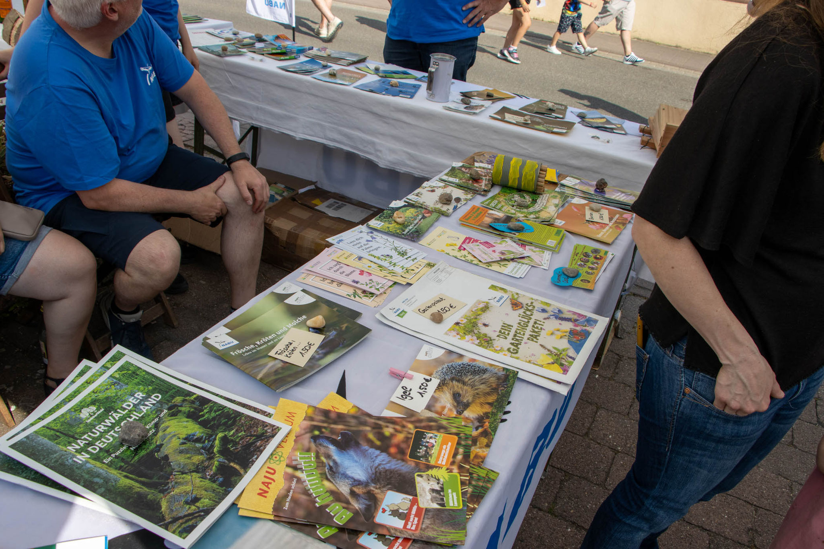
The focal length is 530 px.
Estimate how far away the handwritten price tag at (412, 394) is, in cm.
100.7
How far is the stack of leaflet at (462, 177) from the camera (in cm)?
190.7
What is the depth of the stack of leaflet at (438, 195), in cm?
177.4
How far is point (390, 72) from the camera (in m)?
2.93
